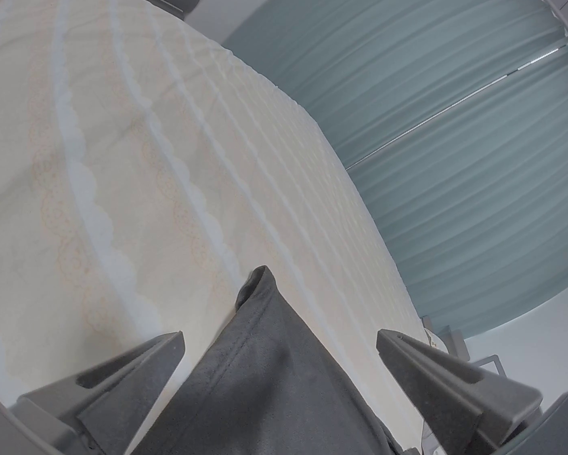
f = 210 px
1. Between the spot at pixel (314, 363) and the spot at pixel (466, 157), how much farther out is the latter? Reply in plain English.
The spot at pixel (466, 157) is more remote from the camera than the spot at pixel (314, 363) by 917 mm.
2. Looking at this photo, what's the depth of the spot at pixel (108, 125)? Reply in plain English.
The photo places the spot at pixel (108, 125) at a depth of 116 mm.
3. Estimate how far from the lens the spot at pixel (396, 254) is. Reply in plain English.
The spot at pixel (396, 254) lies at roughly 1411 mm from the camera.
4. Please report the distance between the lens and the spot at pixel (278, 198). Reply in plain English.
The spot at pixel (278, 198) appears at a camera distance of 279 mm.
5. How far is the spot at pixel (278, 198) to the spot at pixel (108, 125)? Reply in plain English.
A string stretched from the spot at pixel (278, 198) to the spot at pixel (108, 125) would measure 206 mm.
